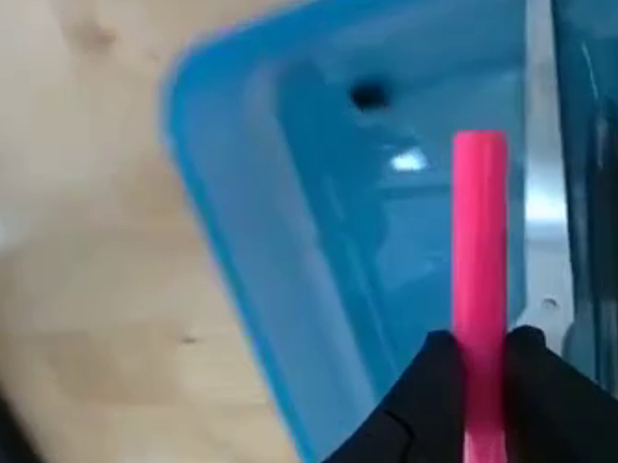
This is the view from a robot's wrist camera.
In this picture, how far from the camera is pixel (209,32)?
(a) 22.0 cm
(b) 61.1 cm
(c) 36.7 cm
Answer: (a)
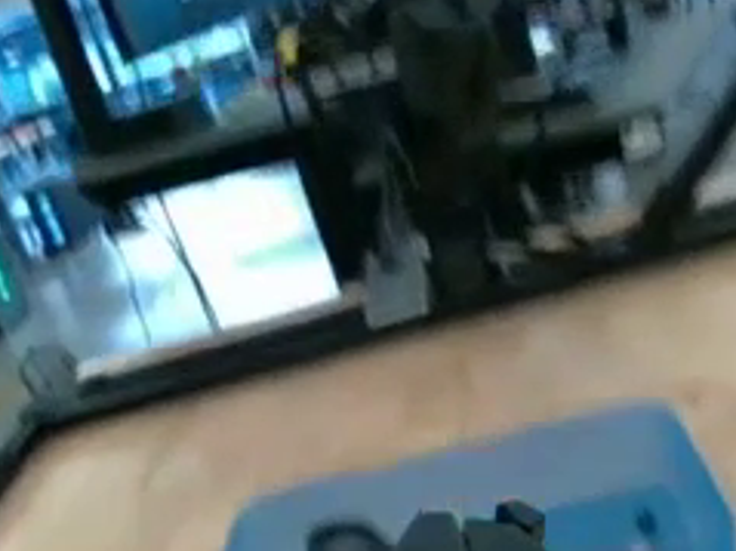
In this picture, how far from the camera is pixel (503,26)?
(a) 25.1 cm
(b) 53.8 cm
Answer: (b)
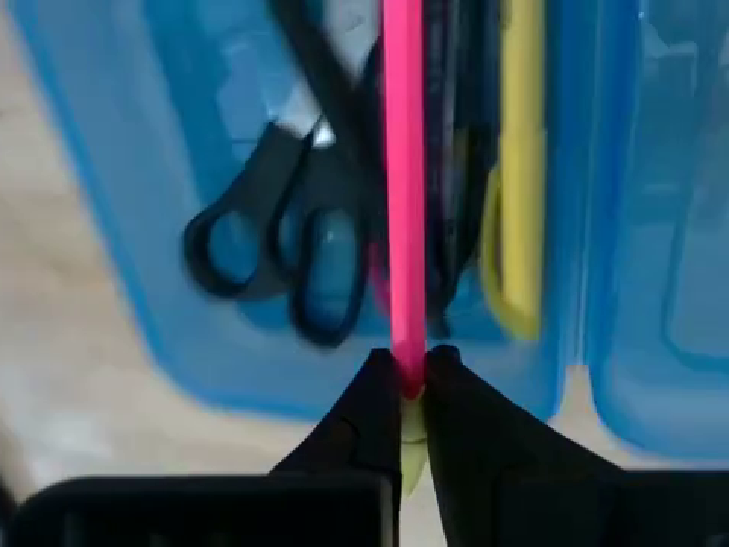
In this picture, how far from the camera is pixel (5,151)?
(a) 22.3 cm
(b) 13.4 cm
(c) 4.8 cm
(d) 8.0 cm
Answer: (a)
